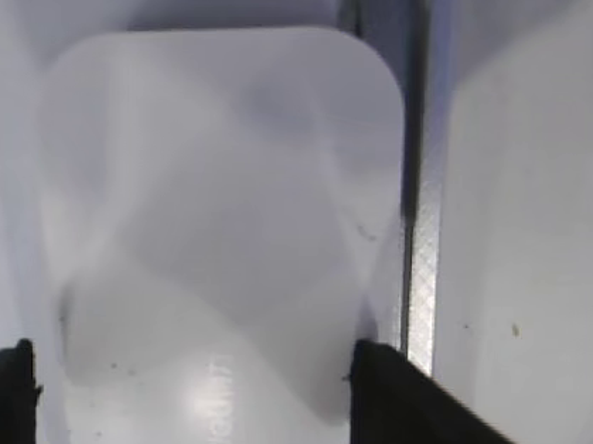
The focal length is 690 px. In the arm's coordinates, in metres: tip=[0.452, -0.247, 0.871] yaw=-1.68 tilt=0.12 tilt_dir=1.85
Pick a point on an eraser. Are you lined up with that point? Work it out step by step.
Eraser: pixel (222, 287)
Where the gripper would land: (194, 360)
Error right in the image ~ 0.004 m
Error up in the image ~ 0.015 m
Image right, in the arm's axes = (cos(yaw), sin(yaw)) = (cos(-1.68), sin(-1.68)) = (-0.109, -0.994)
Image up, in the arm's axes = (-sin(yaw), cos(yaw)) = (0.994, -0.109)
Move = error right * image right + error up * image up = 0.004 * (-0.109, -0.994) + 0.015 * (0.994, -0.109) = (0.014, -0.006) m
Target = tip + move = (0.452, -0.247) + (0.014, -0.006) = (0.466, -0.253) m
Distance to move = sqrt(0.014**2 + (-0.006)**2) = 0.015 m
Lined up (within 0.02 m)? 0.015 < 0.02, so yes
